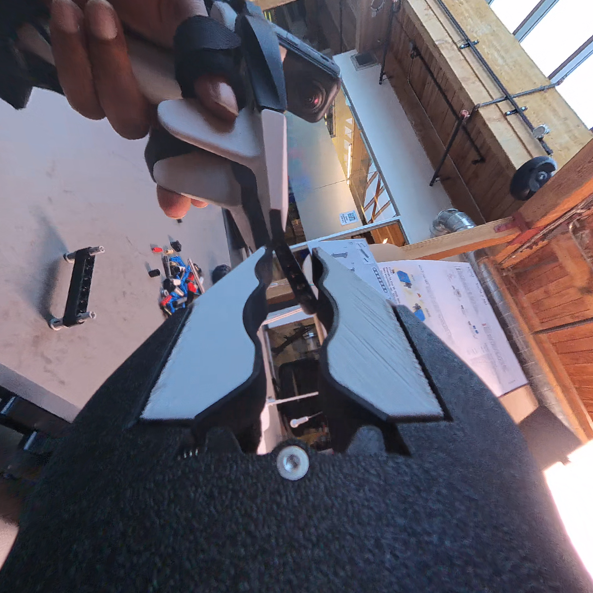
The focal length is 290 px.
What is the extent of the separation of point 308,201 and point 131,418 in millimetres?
4935

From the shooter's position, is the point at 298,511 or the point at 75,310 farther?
the point at 75,310

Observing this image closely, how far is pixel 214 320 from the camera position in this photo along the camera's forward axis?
3.53 inches

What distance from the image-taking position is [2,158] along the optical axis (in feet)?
0.524

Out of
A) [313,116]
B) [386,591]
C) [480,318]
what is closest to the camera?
[386,591]

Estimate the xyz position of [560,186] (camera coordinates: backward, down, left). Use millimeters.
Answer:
(-2207, -865, -2064)

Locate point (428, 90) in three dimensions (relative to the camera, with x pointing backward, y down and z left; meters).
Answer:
(-4.443, -3.325, -2.123)

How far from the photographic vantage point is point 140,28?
0.136 metres

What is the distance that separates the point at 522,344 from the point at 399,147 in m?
3.509

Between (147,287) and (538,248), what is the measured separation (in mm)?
4142

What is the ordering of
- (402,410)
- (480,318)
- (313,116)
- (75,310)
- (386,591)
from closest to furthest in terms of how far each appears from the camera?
(386,591) < (402,410) < (75,310) < (313,116) < (480,318)

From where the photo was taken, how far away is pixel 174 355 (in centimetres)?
7.8

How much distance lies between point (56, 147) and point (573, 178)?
301.6cm

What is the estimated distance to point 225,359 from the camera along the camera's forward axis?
0.077 metres

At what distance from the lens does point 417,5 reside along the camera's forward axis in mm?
3753

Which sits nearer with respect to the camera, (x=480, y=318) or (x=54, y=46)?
(x=54, y=46)

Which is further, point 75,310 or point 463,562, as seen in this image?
point 75,310

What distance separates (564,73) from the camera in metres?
3.152

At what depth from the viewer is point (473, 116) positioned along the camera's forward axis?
3.326 m

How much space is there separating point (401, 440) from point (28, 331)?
189 millimetres

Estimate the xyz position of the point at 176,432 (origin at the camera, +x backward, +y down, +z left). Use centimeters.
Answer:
(-6.2, 2.8, 2.5)

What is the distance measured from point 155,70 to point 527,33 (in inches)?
216.37

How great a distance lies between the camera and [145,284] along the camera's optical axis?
27.2 centimetres
